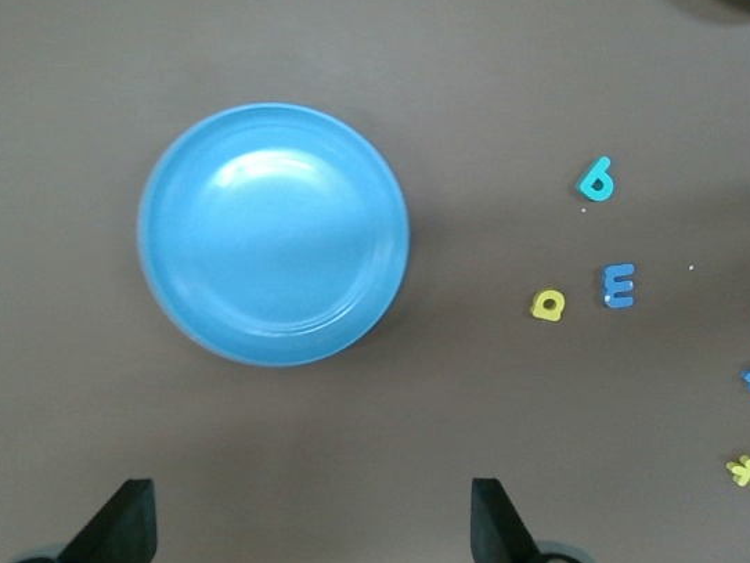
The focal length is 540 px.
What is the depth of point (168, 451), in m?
0.46
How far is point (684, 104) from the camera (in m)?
0.41
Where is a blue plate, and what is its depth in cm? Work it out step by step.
Pixel: (276, 223)
Endpoints: (139, 235), (407, 235)
Span in pixels = 407 - 139 = 268 px
Actual span ~ 19.8 cm
Distance = focal length * actual span / span in pixels = 540 * 19.8 / 268 = 39.9 cm
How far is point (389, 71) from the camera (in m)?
0.40
